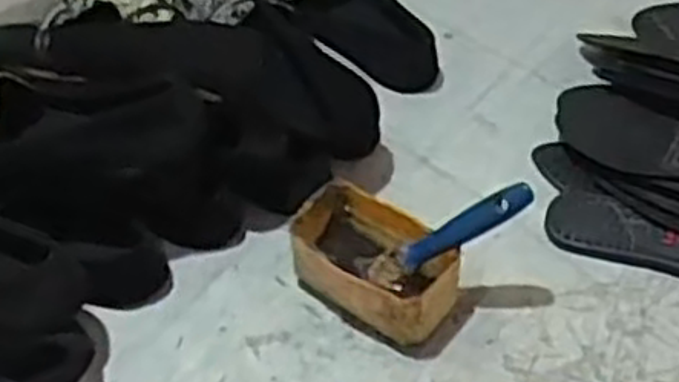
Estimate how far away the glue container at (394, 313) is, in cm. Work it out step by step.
Opposite edges: (296, 213), (450, 315)
True size across the view ≈ 13.9 cm
Apparent size = √((450 - 296)² + (315 - 213)²) = 185 px
Focal length ≈ 1010 px
Distance from the camera = focal length · true size / apparent size = 1010 · 13.9 / 185 = 75.9 cm
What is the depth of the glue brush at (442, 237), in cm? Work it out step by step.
Opposite edges: (373, 282), (528, 185)
True size across the view ≈ 13.3 cm
Apparent size = √((528 - 373)² + (282 - 185)²) = 183 px
Distance from the camera = focal length · true size / apparent size = 1010 · 13.3 / 183 = 73.4 cm
